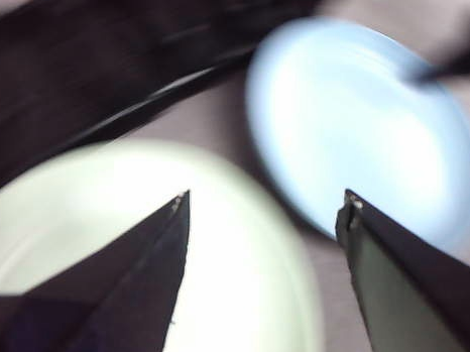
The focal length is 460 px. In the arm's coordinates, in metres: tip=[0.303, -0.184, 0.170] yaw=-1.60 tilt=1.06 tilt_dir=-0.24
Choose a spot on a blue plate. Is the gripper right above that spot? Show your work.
Blue plate: at (365, 128)
Where the gripper would land: (164, 334)
Gap right in the picture: about 0.149 m
Gap up in the picture: about 0.173 m
Picture right, in the arm's axes = (cos(yaw), sin(yaw)) = (cos(-1.60), sin(-1.60)) = (-0.029, -1.000)
Picture up, in the arm's axes = (-sin(yaw), cos(yaw)) = (1.000, -0.029)
Move = gap right * picture right + gap up * picture up = 0.149 * (-0.029, -1.000) + 0.173 * (1.000, -0.029) = (0.169, -0.154) m
Target = tip + move = (0.303, -0.184) + (0.169, -0.154) = (0.472, -0.338) m
Length of the move = sqrt(0.169^2 + (-0.154)^2) = 0.229 m
Lined up (within 0.02 m)? 0.229 >= 0.02, so no
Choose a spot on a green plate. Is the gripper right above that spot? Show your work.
Green plate: at (224, 259)
Where the gripper would land: (164, 334)
Gap right in the picture: about 0.032 m
Gap up in the picture: about 0.046 m
Picture right, in the arm's axes = (cos(yaw), sin(yaw)) = (cos(-1.60), sin(-1.60)) = (-0.029, -1.000)
Picture up, in the arm's axes = (-sin(yaw), cos(yaw)) = (1.000, -0.029)
Move = gap right * picture right + gap up * picture up = 0.032 * (-0.029, -1.000) + 0.046 * (1.000, -0.029) = (0.045, -0.033) m
Target = tip + move = (0.303, -0.184) + (0.045, -0.033) = (0.348, -0.217) m
Length of the move = sqrt(0.045^2 + (-0.033)^2) = 0.056 m
Lined up (within 0.02 m)? 0.056 >= 0.02, so no
